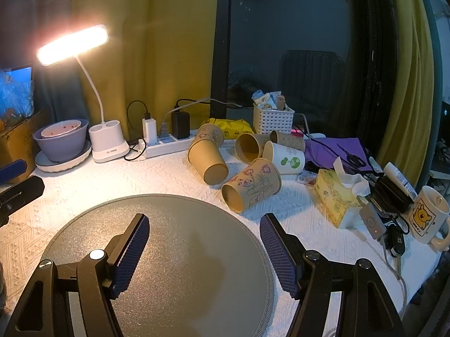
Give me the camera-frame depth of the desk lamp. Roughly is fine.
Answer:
0.48 m
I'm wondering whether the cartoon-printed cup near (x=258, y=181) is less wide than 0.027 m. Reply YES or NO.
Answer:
NO
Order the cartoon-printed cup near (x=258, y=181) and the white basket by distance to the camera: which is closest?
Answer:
The cartoon-printed cup
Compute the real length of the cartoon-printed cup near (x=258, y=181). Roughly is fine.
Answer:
0.10 m
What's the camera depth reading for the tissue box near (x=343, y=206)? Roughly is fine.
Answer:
0.25 m
